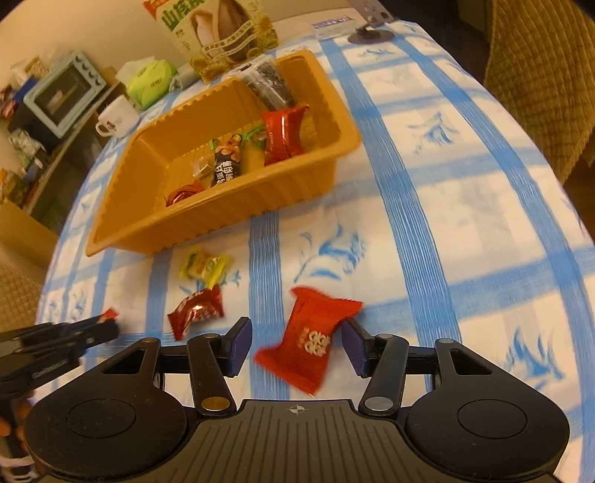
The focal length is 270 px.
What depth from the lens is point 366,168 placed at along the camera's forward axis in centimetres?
23.7

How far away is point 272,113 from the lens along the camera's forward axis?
253 millimetres

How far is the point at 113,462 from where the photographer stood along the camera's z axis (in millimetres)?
32

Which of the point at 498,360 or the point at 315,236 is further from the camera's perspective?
the point at 315,236

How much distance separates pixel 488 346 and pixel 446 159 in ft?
0.53

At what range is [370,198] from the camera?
0.727ft

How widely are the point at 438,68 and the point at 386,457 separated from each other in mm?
420

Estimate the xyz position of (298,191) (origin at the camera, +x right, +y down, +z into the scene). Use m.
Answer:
(0.001, -0.054, 0.225)

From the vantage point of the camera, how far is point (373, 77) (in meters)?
0.31

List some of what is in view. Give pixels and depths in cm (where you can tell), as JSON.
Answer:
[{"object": "toaster oven", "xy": [63, 93]}, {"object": "larger red candy", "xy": [312, 341], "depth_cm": 17.2}, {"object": "orange tray", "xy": [222, 207], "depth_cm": 22.3}, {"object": "yellow candy", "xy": [202, 266], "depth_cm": 23.8}, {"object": "red foil candy", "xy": [196, 310], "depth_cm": 21.3}]

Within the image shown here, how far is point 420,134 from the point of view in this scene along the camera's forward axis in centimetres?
23.6

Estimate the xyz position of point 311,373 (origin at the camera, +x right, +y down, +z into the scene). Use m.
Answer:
(0.010, 0.075, 0.169)

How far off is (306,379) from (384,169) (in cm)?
18.3

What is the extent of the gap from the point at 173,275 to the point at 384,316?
0.654 feet

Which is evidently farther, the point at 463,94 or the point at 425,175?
the point at 463,94

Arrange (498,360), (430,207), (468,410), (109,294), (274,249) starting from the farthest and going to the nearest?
1. (109,294)
2. (274,249)
3. (430,207)
4. (498,360)
5. (468,410)

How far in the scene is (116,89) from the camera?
102.0 cm

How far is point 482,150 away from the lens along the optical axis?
20.4 centimetres
